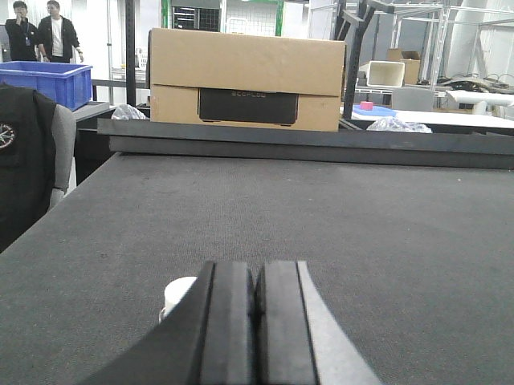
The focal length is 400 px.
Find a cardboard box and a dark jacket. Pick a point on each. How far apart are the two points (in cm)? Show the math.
Cardboard box: at (245, 76), depth ≈ 98.0 cm
Dark jacket: at (25, 160), depth ≈ 95.6 cm
Difference across the image ≈ 56.6 cm
Depth difference = 98.0 - 95.6 = 2.4 cm
Distance = sqrt(difference across the image^2 + depth difference^2) = sqrt(56.6^2 + 2.4^2) = 56.7 cm
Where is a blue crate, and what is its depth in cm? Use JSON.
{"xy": [43, 79], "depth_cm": 118.4}
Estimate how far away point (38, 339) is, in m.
0.331
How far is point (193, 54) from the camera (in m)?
0.963
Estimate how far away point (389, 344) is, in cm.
35.2
